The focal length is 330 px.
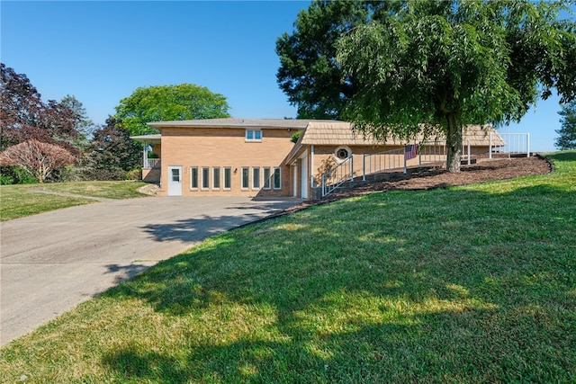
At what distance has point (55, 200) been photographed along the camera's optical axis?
16266 millimetres

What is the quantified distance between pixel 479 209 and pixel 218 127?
2097 centimetres

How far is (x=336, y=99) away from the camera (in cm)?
3105

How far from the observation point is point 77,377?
2.54 m

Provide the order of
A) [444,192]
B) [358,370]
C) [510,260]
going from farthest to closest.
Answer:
[444,192] > [510,260] > [358,370]

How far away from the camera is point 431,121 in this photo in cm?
1122

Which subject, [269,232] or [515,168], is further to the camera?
[515,168]

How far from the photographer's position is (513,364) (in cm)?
193

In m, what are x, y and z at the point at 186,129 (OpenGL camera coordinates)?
(-7.41, 4.61, -24.14)

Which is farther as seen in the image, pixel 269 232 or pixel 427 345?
pixel 269 232

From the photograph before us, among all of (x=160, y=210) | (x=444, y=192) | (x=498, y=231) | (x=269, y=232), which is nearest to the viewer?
(x=498, y=231)

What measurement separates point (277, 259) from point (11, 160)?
29.5m

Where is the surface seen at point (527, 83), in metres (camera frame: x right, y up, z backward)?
(7.39, 3.36, -10.17)

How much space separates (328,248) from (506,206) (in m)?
3.08

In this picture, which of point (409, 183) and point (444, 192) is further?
point (409, 183)

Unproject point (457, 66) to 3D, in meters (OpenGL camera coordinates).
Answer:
(4.26, 3.16, -8.28)

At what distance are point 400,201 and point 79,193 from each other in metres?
19.6

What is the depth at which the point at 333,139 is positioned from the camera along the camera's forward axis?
1529 centimetres

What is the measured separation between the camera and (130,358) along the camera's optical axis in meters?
2.69

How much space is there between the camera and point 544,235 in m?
3.82

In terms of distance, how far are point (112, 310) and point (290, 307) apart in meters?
2.14

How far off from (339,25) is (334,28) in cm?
52

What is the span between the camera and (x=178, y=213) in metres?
13.2
